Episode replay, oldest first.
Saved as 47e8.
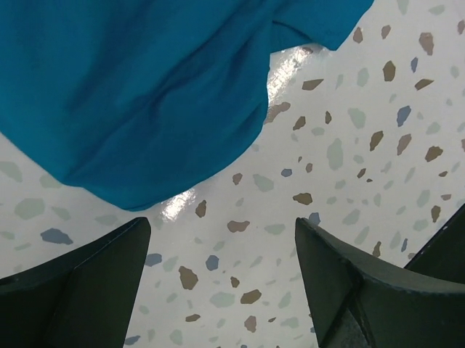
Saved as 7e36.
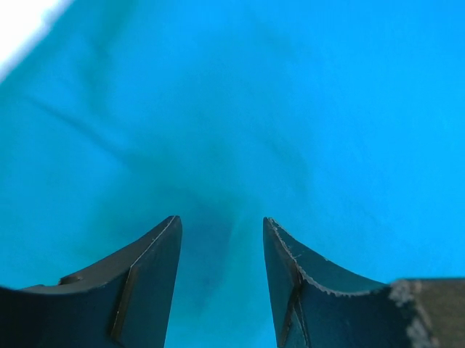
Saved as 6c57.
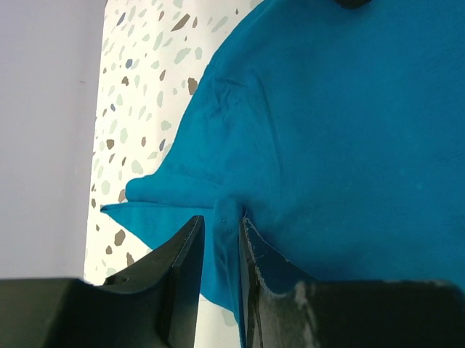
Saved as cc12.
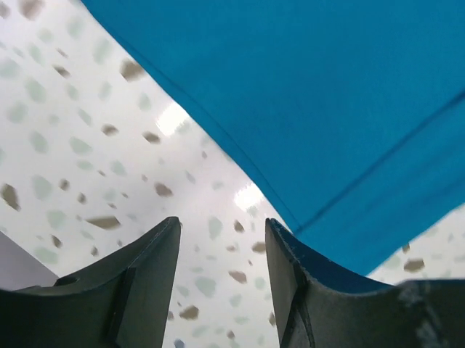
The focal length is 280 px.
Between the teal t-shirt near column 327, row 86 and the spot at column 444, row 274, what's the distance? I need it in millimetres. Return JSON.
{"answer_mm": 238}
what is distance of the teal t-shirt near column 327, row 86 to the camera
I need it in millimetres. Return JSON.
{"answer_mm": 240}
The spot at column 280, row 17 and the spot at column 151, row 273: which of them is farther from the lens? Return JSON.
{"answer": "spot at column 280, row 17"}
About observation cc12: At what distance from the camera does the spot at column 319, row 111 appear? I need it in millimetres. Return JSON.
{"answer_mm": 246}
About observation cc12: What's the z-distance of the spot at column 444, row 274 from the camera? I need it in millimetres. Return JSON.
{"answer_mm": 298}
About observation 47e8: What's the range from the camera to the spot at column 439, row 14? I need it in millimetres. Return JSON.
{"answer_mm": 227}
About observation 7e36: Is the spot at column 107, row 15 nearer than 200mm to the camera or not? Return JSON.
{"answer": true}
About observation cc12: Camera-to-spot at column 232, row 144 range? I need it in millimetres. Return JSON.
{"answer_mm": 255}
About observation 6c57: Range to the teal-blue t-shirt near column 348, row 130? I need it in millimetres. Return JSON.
{"answer_mm": 140}
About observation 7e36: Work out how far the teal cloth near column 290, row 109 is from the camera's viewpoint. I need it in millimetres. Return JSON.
{"answer_mm": 188}
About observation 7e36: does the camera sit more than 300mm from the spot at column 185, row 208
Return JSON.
{"answer": false}
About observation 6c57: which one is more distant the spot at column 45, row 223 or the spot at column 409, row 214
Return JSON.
{"answer": "spot at column 45, row 223"}
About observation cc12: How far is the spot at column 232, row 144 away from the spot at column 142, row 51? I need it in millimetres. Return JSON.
{"answer_mm": 107}
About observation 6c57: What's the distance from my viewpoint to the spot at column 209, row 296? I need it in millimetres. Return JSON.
{"answer_mm": 169}
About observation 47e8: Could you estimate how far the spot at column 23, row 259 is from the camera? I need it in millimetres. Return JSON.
{"answer_mm": 211}
